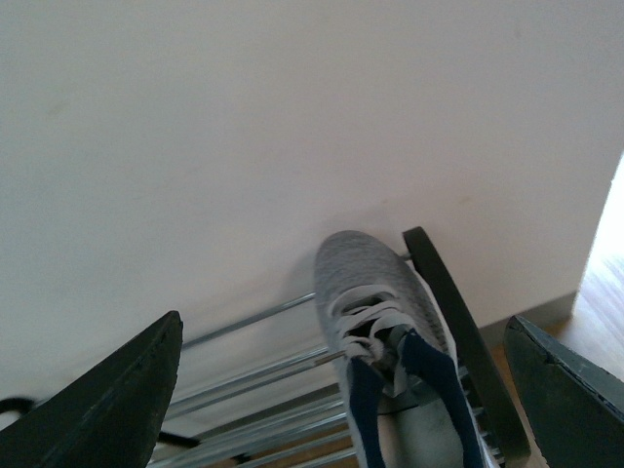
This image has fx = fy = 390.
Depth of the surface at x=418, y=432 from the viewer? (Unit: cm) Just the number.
21.8
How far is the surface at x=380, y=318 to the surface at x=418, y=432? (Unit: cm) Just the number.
6.6
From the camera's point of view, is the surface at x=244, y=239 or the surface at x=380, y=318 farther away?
surface at x=244, y=239
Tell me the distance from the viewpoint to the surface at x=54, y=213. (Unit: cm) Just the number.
29.5
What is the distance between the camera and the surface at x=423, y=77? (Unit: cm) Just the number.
28.0
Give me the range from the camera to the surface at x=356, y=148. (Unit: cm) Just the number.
31.4
